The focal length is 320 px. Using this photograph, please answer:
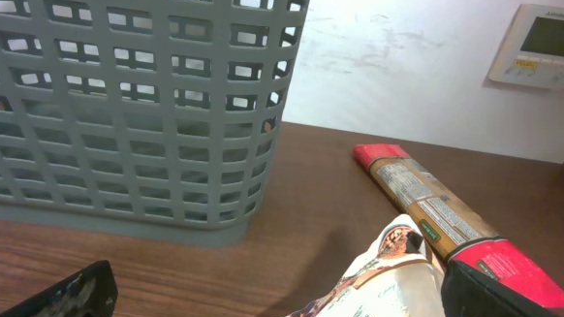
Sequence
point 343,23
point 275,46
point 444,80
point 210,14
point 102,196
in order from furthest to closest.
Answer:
point 444,80 > point 343,23 > point 102,196 > point 275,46 > point 210,14

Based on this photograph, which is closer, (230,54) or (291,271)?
(230,54)

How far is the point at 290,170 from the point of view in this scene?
0.468 metres

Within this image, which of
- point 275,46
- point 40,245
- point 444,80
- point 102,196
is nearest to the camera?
point 275,46

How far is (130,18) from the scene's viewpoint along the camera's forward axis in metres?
0.187

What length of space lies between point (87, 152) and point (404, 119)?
54.1 cm

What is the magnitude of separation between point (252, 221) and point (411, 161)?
27.1cm

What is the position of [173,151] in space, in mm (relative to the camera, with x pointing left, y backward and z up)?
(82, -239, 5)

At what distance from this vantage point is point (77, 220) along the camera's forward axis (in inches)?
11.82

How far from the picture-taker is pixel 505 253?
0.323m

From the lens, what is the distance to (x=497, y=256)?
0.319 metres

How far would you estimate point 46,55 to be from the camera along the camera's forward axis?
19.8 cm

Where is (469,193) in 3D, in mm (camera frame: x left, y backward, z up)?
(-291, -483, -54)

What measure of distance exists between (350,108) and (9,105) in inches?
19.90

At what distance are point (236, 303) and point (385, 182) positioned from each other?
27.0 centimetres

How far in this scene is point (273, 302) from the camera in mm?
275

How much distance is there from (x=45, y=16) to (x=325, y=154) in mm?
409

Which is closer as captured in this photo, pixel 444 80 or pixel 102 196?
pixel 102 196

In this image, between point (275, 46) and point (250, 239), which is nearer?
point (275, 46)

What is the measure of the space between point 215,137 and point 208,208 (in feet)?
0.256

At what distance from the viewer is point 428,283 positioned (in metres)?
0.223

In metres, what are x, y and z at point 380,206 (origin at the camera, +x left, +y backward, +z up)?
(-0.132, -0.422, -0.064)

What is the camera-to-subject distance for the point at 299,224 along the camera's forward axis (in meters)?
0.367
